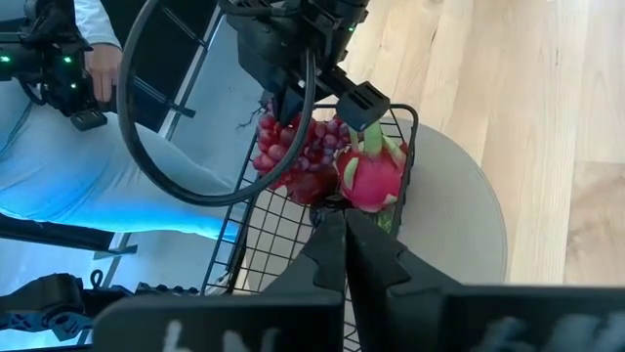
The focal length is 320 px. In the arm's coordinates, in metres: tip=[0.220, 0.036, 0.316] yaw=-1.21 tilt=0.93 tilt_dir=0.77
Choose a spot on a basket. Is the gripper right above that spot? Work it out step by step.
Basket: at (283, 235)
Going straight down, the gripper lands at: (449, 303)
Offset right in the image ~ -0.230 m
Offset up in the image ~ 0.110 m
Image right, in the arm's axes = (cos(yaw), sin(yaw)) = (cos(-1.21), sin(-1.21)) = (0.353, -0.936)
Image up, in the arm's axes = (-sin(yaw), cos(yaw)) = (0.936, 0.353)
Move = offset right * image right + offset up * image up = -0.230 * (0.353, -0.936) + 0.110 * (0.936, 0.353) = (0.022, 0.254) m
New position = tip + move = (0.220, 0.036) + (0.022, 0.254) = (0.242, 0.290) m
Distance to move = sqrt(0.022**2 + 0.254**2) = 0.255 m
Lined up (within 0.02 m)? 0.255 >= 0.02, so no
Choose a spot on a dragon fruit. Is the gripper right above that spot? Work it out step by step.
Dragon fruit: at (372, 176)
Going straight down, the gripper lands at: (449, 303)
Offset right in the image ~ -0.048 m
Offset up in the image ~ 0.129 m
Image right, in the arm's axes = (cos(yaw), sin(yaw)) = (cos(-1.21), sin(-1.21)) = (0.353, -0.936)
Image up, in the arm's axes = (-sin(yaw), cos(yaw)) = (0.936, 0.353)
Move = offset right * image right + offset up * image up = -0.048 * (0.353, -0.936) + 0.129 * (0.936, 0.353) = (0.104, 0.090) m
New position = tip + move = (0.220, 0.036) + (0.104, 0.090) = (0.324, 0.126) m
Distance to move = sqrt(0.104**2 + 0.090**2) = 0.138 m
Lined up (within 0.02 m)? 0.138 >= 0.02, so no
